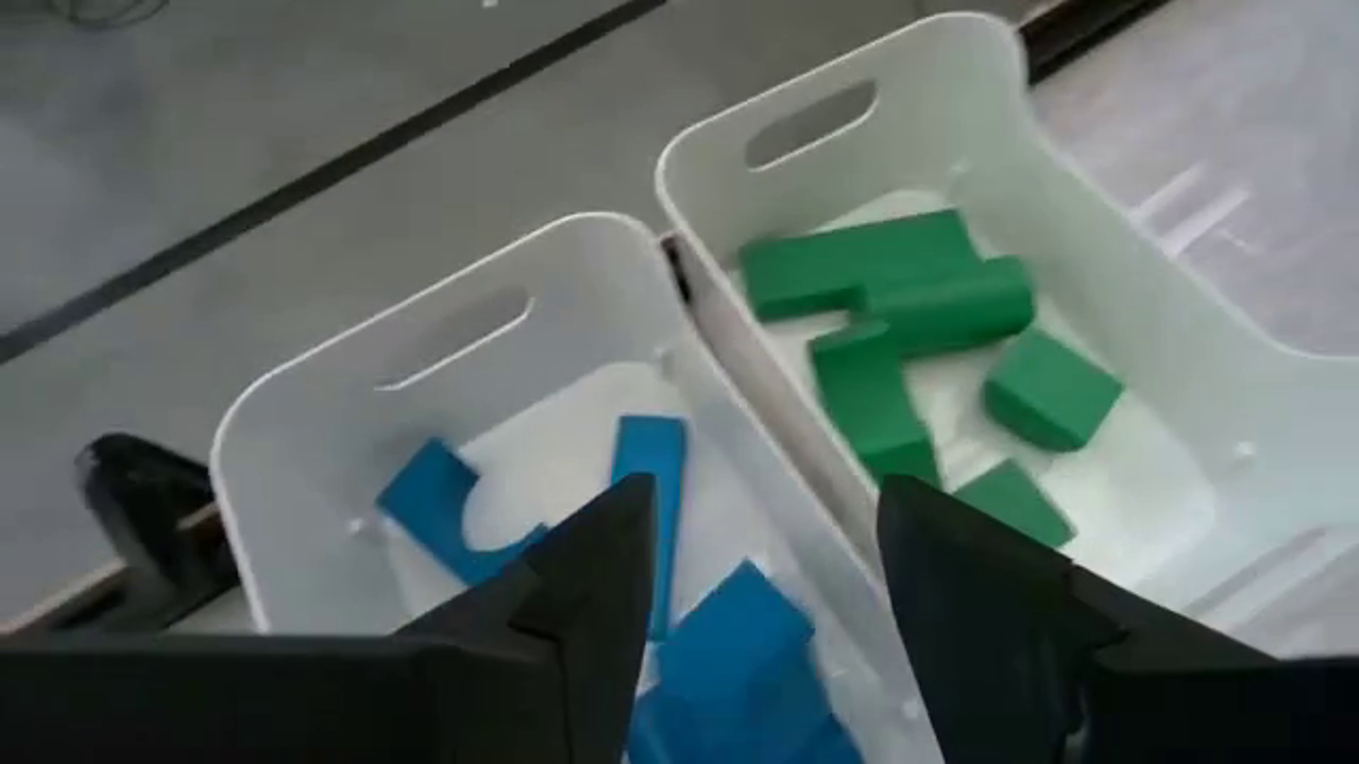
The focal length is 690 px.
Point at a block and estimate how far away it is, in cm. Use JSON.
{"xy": [1050, 393], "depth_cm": 23.6}
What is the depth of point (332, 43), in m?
1.722
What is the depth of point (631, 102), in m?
1.530
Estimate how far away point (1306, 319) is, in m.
0.267
